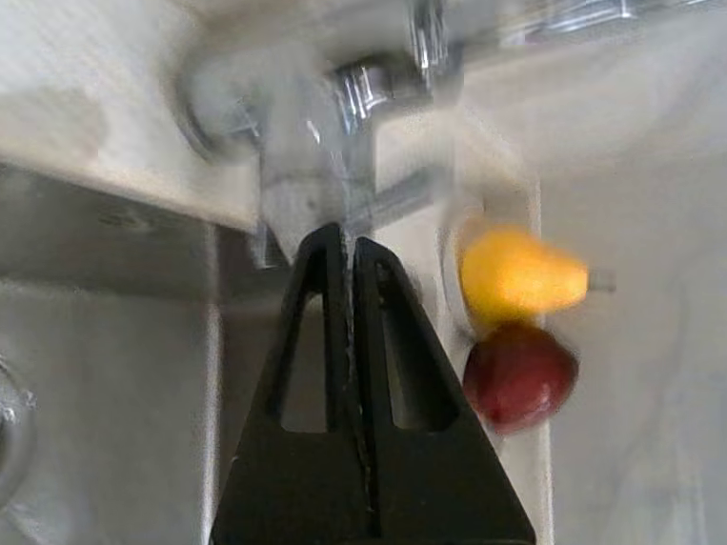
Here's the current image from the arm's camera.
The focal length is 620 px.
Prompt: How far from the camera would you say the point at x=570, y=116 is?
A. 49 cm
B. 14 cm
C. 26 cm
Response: A.

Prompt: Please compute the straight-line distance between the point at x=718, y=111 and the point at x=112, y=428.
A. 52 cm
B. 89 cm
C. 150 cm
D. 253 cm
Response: A.

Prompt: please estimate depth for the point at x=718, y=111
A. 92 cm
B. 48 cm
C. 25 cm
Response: B.

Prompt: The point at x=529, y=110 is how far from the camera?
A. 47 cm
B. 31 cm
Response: A.

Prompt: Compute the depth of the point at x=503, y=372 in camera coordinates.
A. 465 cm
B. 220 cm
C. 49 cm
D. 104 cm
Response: C.

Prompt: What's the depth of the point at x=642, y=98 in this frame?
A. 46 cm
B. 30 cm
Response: A.

